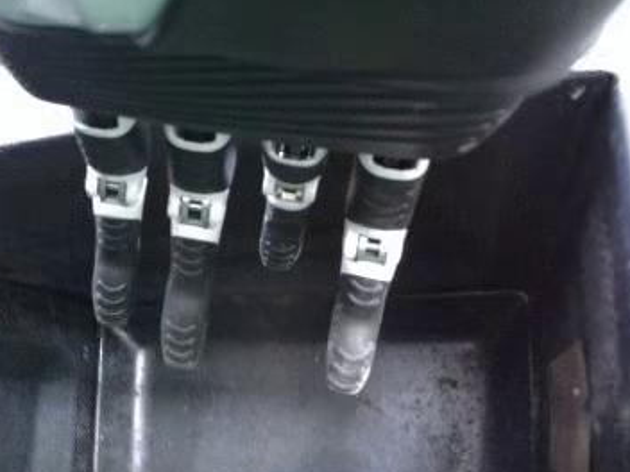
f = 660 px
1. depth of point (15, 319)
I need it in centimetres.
about 37.7 cm
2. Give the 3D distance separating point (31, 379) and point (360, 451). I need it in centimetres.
about 23.1 cm
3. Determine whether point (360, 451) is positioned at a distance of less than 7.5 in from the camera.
no
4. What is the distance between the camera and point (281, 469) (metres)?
about 0.458 m
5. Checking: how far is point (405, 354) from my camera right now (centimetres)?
about 45.4 cm
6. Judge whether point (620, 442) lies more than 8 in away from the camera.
no
